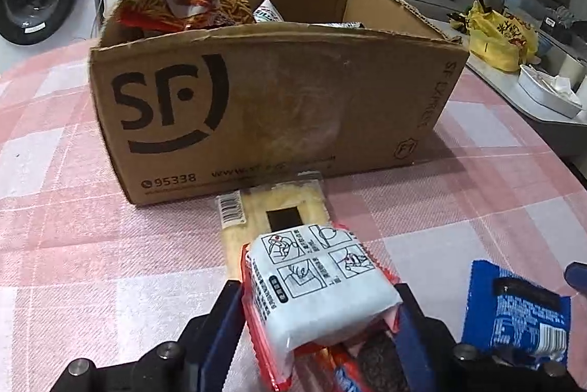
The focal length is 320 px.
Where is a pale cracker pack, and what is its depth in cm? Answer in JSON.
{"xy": [274, 218], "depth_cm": 21.2}
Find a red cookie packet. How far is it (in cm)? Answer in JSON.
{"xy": [368, 379], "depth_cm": 14.0}
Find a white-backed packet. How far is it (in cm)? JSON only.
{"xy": [318, 291], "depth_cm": 13.0}
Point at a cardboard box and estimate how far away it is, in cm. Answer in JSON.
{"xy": [269, 109], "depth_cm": 19.3}
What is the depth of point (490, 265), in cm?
22.4
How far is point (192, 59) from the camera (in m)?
0.147
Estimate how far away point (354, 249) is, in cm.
15.3
